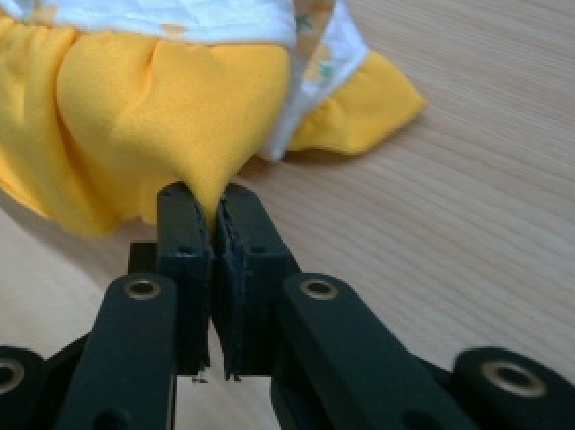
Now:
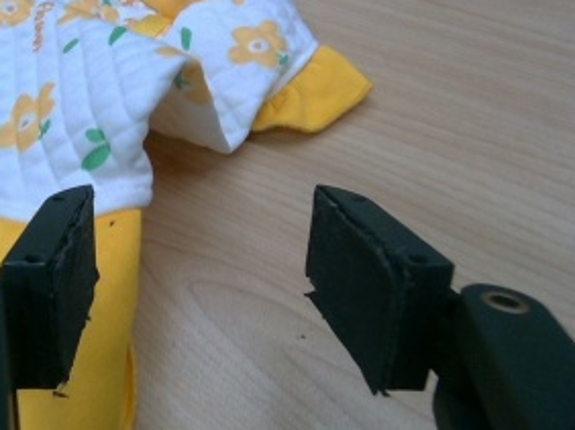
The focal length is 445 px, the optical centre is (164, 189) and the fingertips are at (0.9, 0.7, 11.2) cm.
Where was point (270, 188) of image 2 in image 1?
[302, 218]
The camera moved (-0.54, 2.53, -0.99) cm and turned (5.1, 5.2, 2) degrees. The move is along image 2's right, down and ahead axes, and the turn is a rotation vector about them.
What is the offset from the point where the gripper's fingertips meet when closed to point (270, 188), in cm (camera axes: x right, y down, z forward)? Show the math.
In image 1: (302, 218)
Lens distortion: small
With the camera's turn undone = (302, 218) rotated by (-5.1, -5.2, -2) degrees = (261, 253)
Parallax in y = 253 - 188 = 65 px
Pixels from centre = 253 - 189 = 64 px
Depth = (focal length * move down - pixels from centre * move ahead) / parallax = (445 * 2.53 - 64 * (-0.99)) / 65 = (1125.85 - (-63.36)) / 65 = 1189.21 / 65 = 18.3 cm
Right of the camera = (x - centre x) * depth / focal length = (270 - 164) * 18.3 / 445 = 4.4 cm
Down from the camera = (y - centre y) * depth / focal length = (188 - 189) * 18.3 / 445 = 0.0 cm
From the fingertips = (right, down, depth) - fingertips = (4.4, 0.0, 18.3) - (0.9, 0.7, 11.2) = (3.5, -0.7, 7.1) cm
Between the fingers? no
